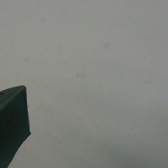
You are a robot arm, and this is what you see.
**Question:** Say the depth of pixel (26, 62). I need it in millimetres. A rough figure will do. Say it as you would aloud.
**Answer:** Two hundred three millimetres

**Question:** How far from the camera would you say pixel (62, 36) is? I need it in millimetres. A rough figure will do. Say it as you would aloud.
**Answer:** Two hundred twenty millimetres

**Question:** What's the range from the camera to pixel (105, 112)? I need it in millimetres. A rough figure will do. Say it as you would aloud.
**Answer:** One hundred fifty-four millimetres

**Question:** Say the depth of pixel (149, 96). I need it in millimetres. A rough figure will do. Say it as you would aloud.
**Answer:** One hundred fifty-six millimetres

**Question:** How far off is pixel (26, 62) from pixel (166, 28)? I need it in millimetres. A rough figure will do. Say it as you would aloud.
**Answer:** One hundred forty-one millimetres

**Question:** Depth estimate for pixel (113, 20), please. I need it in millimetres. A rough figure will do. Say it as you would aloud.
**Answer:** Two hundred twenty-four millimetres

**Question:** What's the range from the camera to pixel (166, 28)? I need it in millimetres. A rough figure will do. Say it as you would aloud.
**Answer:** Two hundred two millimetres

